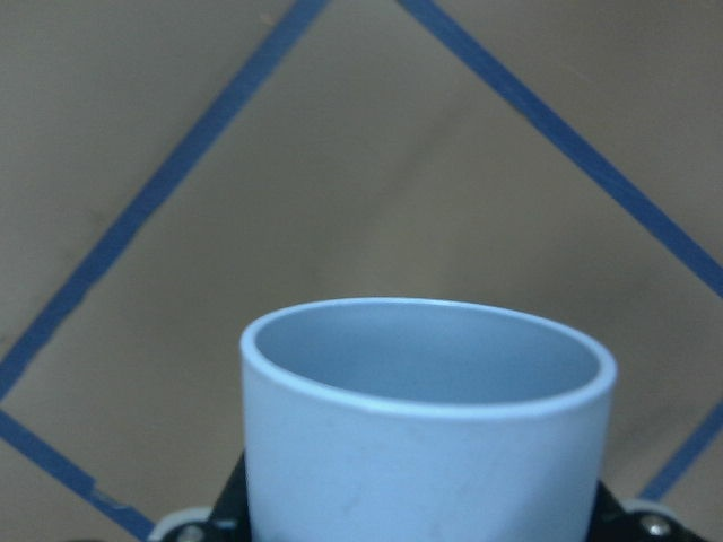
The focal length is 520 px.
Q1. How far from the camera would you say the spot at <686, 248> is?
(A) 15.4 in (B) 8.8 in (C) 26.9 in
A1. (B)

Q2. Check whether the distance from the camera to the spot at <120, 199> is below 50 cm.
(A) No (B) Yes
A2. (B)

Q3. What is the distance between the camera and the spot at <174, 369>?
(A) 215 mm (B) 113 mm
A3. (A)

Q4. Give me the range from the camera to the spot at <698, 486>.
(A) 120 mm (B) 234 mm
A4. (B)

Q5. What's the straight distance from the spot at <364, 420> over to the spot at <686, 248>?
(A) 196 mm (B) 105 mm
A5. (A)

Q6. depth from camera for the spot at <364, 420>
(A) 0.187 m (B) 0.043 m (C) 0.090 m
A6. (C)

